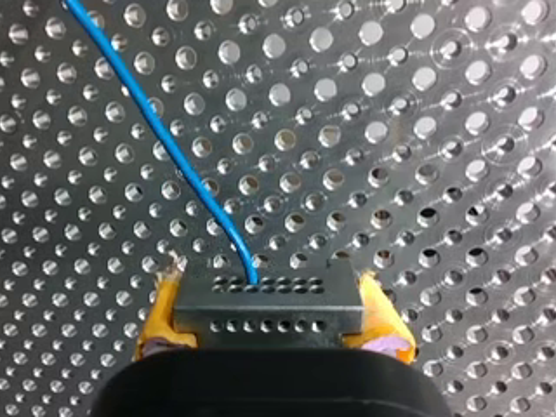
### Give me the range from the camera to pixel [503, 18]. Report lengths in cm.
Roughly 20.5 centimetres

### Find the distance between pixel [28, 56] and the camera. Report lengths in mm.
Roughly 246 millimetres

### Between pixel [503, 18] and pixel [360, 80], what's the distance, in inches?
Roughly 2.2 inches

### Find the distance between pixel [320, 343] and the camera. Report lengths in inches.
Roughly 4.5 inches

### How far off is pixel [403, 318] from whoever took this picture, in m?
Roughly 0.256 metres

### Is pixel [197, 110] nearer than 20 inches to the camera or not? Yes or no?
Yes

